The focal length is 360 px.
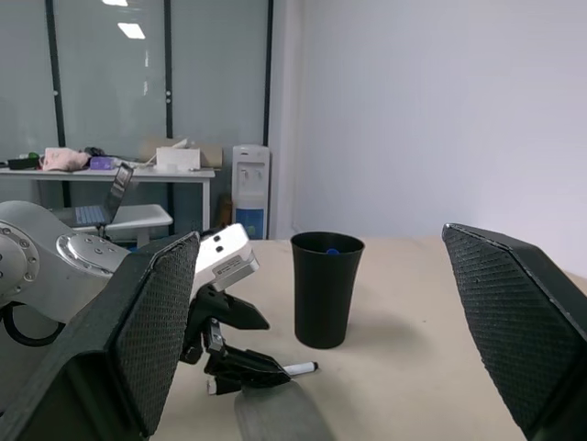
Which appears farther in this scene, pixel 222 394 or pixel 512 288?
pixel 222 394

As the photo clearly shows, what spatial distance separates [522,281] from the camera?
68 mm

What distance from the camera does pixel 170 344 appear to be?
0.254 ft

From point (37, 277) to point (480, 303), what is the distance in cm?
26.3

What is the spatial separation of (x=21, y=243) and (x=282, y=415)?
217 millimetres

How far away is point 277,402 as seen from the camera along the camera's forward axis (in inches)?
11.23

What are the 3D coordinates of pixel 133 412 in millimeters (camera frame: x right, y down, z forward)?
(-27, 34, 63)

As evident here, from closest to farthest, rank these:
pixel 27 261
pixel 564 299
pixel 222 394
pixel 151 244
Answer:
pixel 564 299 < pixel 151 244 < pixel 27 261 < pixel 222 394

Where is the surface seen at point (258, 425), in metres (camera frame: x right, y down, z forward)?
(-0.021, 0.153, 0.264)

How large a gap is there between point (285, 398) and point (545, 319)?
265 mm

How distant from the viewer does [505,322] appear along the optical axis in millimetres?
73

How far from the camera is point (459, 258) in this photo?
93 mm

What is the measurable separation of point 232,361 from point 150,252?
0.231m

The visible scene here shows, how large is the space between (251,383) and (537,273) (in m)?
0.274

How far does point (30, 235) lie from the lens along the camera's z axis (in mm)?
236

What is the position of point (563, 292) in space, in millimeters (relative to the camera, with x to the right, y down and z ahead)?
(48, 14, 63)

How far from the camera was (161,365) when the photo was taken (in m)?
0.073

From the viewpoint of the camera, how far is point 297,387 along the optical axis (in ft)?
1.005

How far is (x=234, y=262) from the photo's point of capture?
0.927ft

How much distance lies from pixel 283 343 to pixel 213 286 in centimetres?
16.5

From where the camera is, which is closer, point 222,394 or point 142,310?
point 142,310

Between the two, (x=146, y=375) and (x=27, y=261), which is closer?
(x=146, y=375)

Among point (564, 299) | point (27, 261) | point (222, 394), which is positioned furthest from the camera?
point (222, 394)
